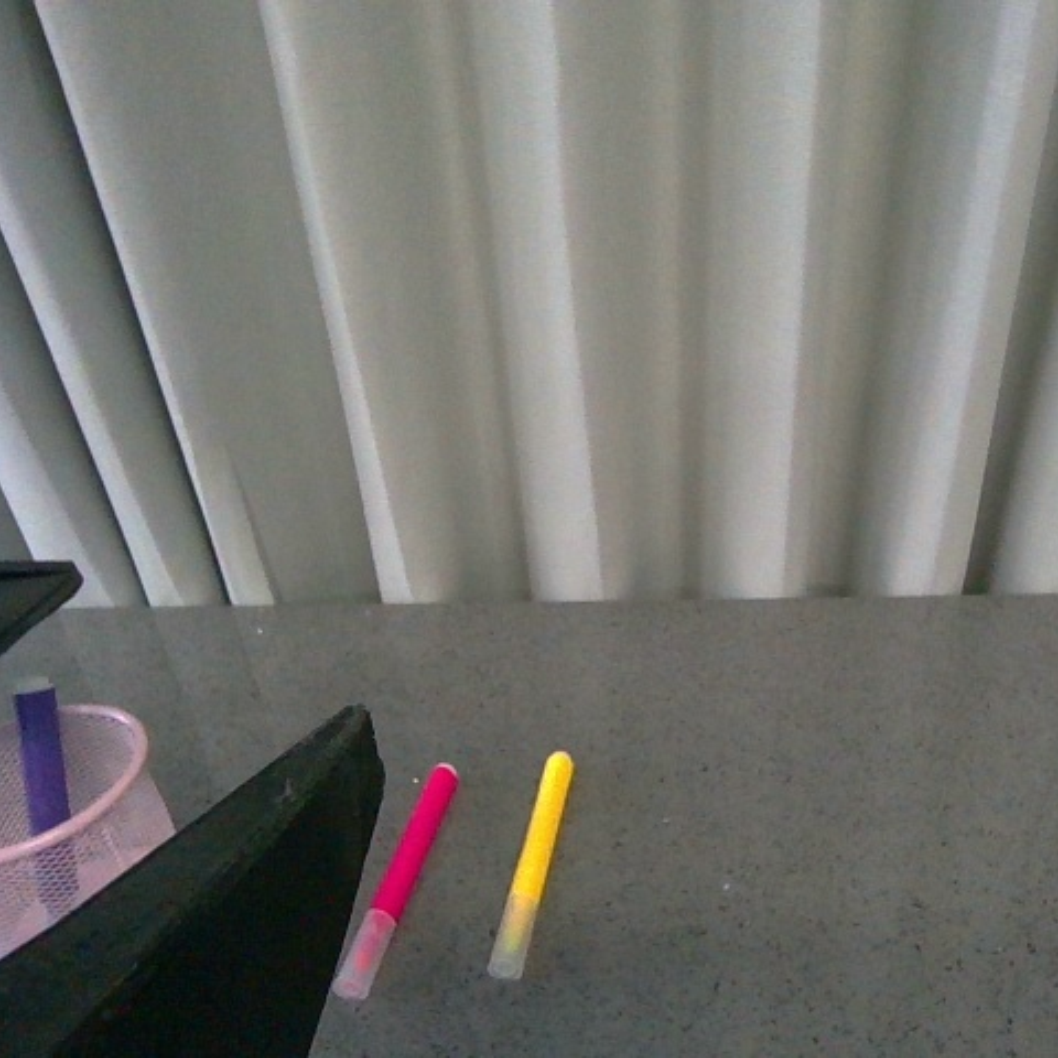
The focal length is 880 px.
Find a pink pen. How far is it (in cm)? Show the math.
Location: (402, 867)
Endpoints: (345, 999), (452, 767)
Span in the image = sqrt((452 - 345)**2 + (999 - 767)**2) = 255 px
Real span ~ 13.2 cm
Depth = focal length * real span / span in the image = 880 * 13.2 / 255 = 45.6 cm
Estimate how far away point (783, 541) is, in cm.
64.5
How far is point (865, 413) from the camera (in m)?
0.643
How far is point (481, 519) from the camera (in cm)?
69.3
